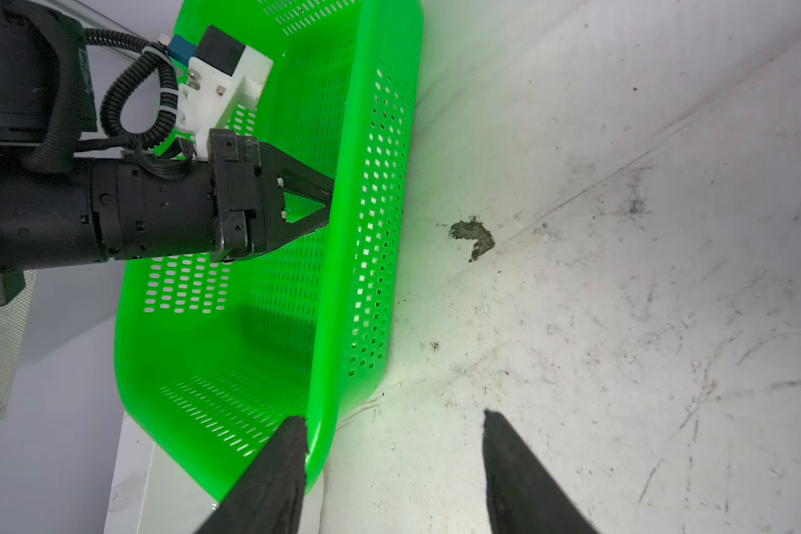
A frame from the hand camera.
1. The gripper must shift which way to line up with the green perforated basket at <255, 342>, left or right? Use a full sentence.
To bring the tool in line with the green perforated basket at <255, 342>, nudge it left.
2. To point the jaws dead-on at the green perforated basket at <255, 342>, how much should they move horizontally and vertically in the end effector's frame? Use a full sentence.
The in-plane displacement from the gripper axis to the green perforated basket at <255, 342> amounts to 129 millimeters left and 150 millimeters down.
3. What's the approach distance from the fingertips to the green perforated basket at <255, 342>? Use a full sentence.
The remaining forward travel before the fingers are even with the green perforated basket at <255, 342> is 195 millimeters.
